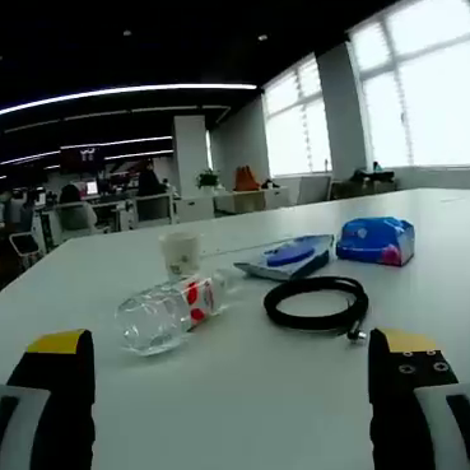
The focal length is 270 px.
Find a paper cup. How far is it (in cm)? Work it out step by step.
Location: (181, 245)
Edge pixels: (163, 256), (199, 256)
Size in the image = 199 − 163 = 36 px
Real size ≈ 5.7 cm
Depth = focal length × real size / size in the image = 270 × 5.7 / 36 = 42.8 cm
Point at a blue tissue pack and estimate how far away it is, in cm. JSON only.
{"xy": [378, 238], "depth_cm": 42.5}
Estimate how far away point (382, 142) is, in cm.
291.2
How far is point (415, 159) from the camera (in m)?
2.498
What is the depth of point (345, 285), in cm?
33.4
